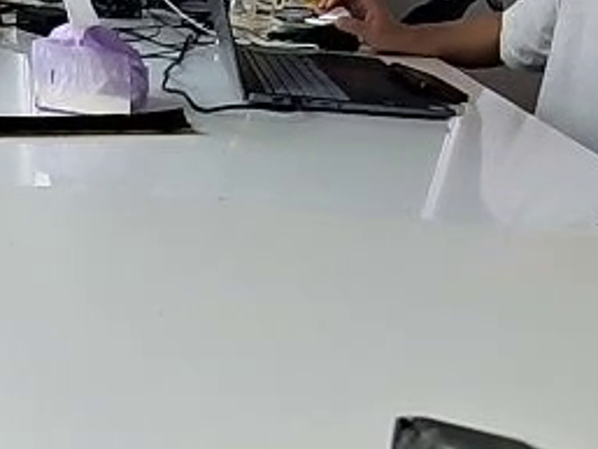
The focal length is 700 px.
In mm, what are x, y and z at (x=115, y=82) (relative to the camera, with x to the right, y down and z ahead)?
(-168, -126, 674)

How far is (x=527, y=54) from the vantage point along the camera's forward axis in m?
1.082

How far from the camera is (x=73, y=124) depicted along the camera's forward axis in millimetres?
623

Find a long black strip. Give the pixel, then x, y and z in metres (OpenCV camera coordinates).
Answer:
(29, 122), at (-0.228, -0.086, 0.610)

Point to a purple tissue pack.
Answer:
(87, 68)

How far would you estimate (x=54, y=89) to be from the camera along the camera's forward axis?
672 millimetres

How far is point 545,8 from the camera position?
1063mm

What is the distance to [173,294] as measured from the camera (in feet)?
1.164

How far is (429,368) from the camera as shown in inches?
12.73

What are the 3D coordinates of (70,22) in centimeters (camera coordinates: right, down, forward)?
(-21.1, -18.2, 69.0)

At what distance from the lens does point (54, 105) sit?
2.214 ft

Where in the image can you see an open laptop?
[312,73]

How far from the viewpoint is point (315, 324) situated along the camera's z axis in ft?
1.141
